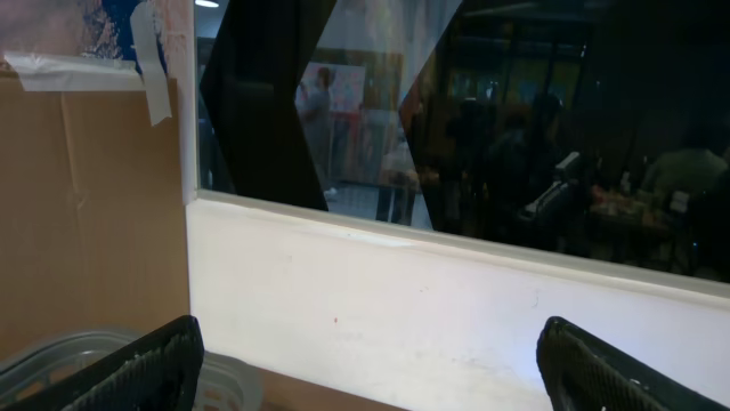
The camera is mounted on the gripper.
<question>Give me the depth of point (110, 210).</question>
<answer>Looks like 59.9 centimeters.</answer>
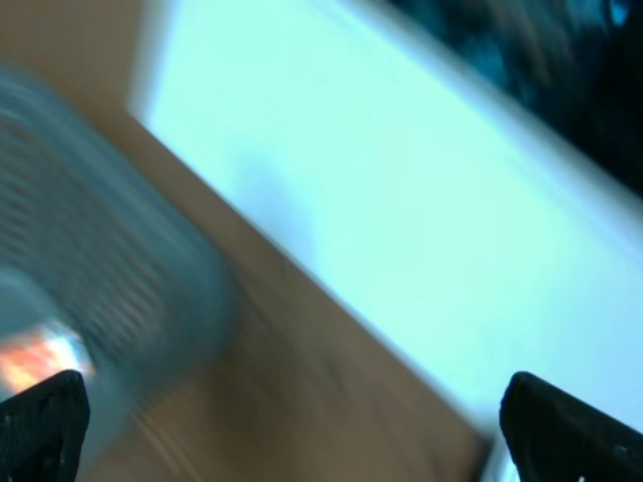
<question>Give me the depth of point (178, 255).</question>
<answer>Looks like 33.6 centimeters.</answer>
